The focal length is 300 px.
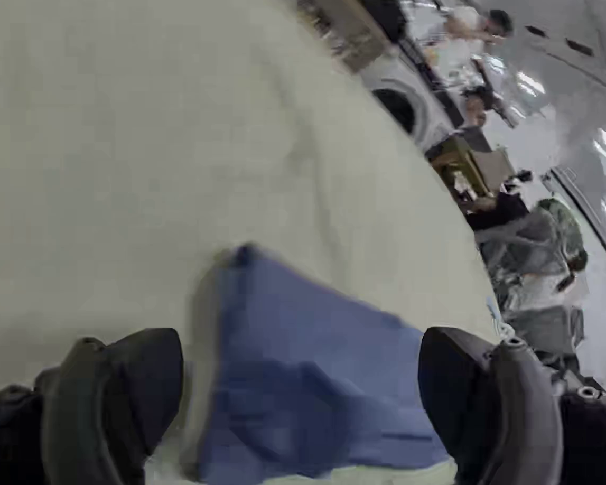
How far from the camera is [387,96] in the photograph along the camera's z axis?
1344mm

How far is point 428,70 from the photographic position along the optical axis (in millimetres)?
1281

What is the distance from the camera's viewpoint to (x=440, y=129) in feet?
4.952

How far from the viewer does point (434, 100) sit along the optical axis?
139.1 cm

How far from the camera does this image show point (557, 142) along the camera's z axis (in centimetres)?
491.1

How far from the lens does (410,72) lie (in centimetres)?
126.2
